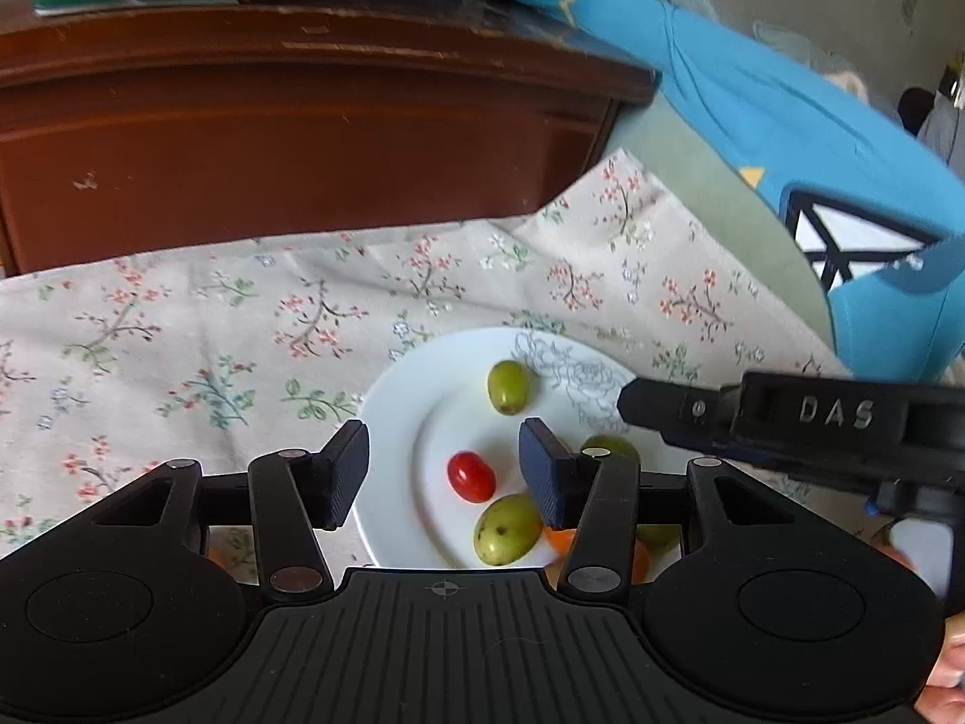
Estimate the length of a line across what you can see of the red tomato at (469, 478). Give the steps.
Physical size: about 1.9 cm
Endpoints: (456, 492), (485, 463)
Size in pixels = sqrt((485 - 456)^2 + (492 - 463)^2) = 41 px
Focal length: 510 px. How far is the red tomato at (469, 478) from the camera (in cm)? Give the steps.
Distance = focal length * physical size / size in pixels = 510 * 1.9 / 41 = 23.6 cm
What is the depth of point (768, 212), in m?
0.289
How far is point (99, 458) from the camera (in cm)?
19.4
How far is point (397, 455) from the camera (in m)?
0.234
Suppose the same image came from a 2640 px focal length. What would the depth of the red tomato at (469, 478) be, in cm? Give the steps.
Distance = focal length * physical size / size in pixels = 2640 * 1.9 / 41 = 122.3 cm
